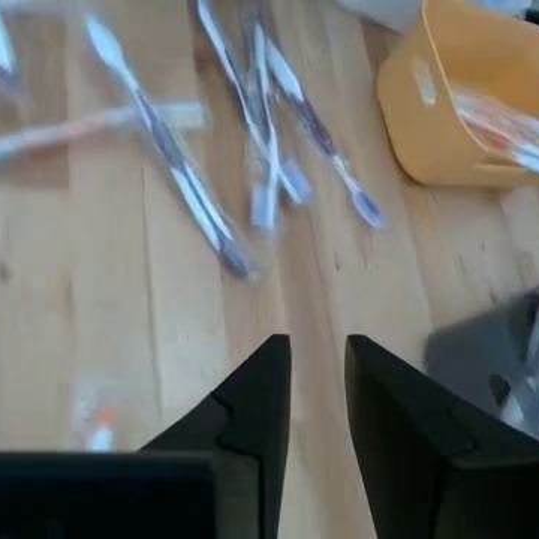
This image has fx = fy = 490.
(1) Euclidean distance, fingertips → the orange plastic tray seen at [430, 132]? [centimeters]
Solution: Approximately 31.4 cm.
